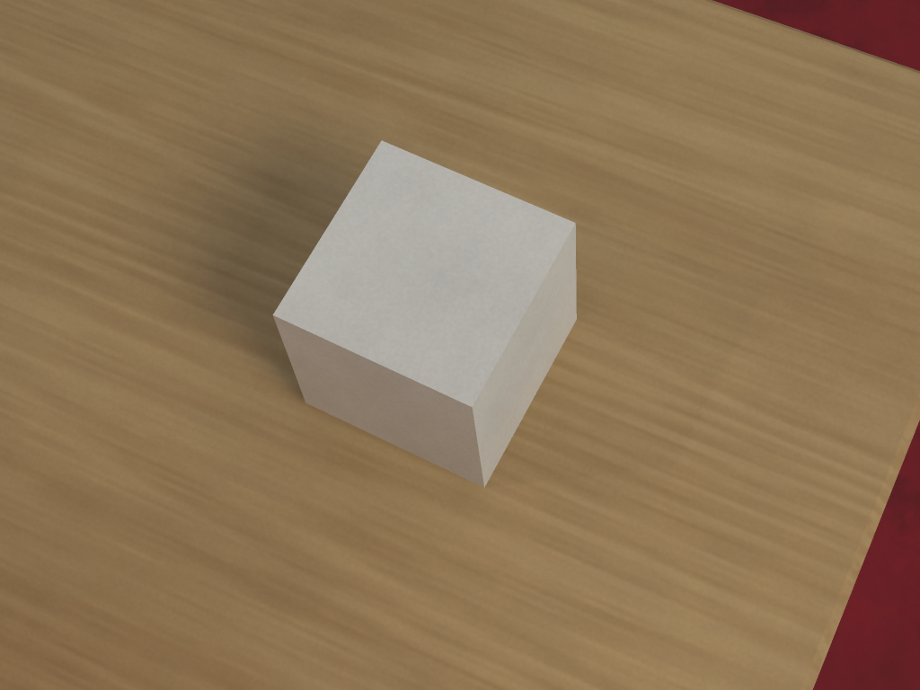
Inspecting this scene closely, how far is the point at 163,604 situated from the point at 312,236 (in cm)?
8.3

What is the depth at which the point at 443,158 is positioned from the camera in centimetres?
36.9

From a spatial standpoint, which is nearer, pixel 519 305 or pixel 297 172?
pixel 519 305

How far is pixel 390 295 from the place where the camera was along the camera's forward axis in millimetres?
310

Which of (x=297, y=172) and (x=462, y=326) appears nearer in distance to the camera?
(x=462, y=326)

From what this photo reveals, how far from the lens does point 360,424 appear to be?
0.341m

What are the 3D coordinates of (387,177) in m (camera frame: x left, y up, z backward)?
(0.013, 0.031, -0.321)

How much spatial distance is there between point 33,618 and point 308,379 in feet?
0.229

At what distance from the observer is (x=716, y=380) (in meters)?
0.343

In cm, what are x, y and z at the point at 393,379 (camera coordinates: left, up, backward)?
(1.2, -0.6, -30.8)

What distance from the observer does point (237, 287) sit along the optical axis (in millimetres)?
359

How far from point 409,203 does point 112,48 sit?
0.344 feet

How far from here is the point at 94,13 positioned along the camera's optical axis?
0.391m

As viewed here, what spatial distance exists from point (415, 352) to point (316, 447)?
0.047 metres

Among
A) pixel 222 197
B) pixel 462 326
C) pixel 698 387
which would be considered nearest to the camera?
pixel 462 326

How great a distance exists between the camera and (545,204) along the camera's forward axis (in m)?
0.363

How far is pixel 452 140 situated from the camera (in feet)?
1.216
